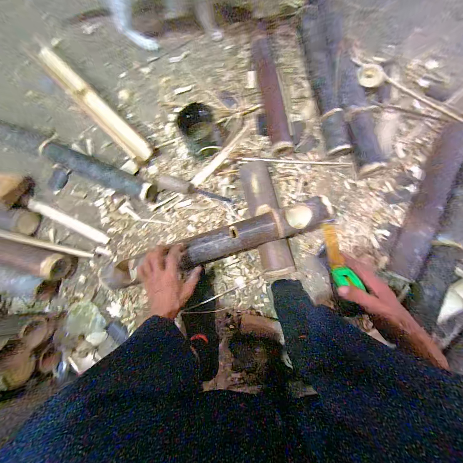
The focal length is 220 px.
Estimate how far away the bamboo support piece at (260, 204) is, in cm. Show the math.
Edge pixels: (252, 161), (282, 279)
Physical span ≈ 32.8 cm
Span in pixels = √((282 − 252)² + (279 − 161)²) = 122 px
Depth = focal length × physical span / span in pixels = 220 × 32.8 / 122 = 59.1 cm
